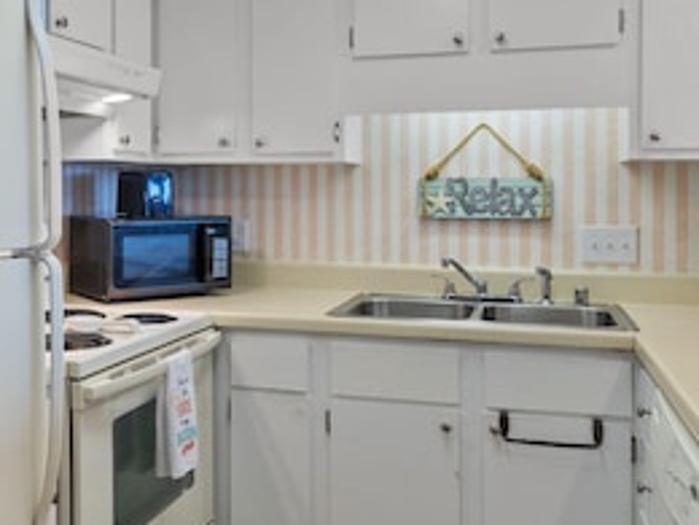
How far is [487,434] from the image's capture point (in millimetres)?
2301

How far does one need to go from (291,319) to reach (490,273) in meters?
0.83

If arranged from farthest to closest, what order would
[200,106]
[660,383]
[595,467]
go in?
[200,106] → [595,467] → [660,383]

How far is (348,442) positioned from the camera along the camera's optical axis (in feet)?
7.79

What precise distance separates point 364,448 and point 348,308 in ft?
1.62

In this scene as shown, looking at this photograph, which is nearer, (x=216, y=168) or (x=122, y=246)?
(x=122, y=246)

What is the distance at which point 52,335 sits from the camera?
1399 mm

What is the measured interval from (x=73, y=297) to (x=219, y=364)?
593mm

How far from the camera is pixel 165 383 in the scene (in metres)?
2.03

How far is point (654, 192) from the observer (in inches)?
110

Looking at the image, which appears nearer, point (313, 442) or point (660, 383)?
point (660, 383)

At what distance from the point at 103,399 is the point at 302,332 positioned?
73 centimetres

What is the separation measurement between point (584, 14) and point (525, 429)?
121cm

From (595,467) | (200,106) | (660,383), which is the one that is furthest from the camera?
(200,106)

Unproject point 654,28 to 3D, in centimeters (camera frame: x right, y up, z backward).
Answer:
(87, 69, -247)

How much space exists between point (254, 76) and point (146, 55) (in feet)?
1.23

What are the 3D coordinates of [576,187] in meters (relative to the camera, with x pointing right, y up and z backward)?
(0.73, 0.26, -2.84)

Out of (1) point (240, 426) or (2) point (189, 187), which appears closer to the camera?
(1) point (240, 426)

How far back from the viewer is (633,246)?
2.81m

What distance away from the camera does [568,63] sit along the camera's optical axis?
99.8 inches

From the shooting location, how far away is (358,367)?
2349 mm

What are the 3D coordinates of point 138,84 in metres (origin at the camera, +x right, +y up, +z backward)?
(-0.63, 0.53, -2.35)

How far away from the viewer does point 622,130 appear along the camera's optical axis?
9.09 feet
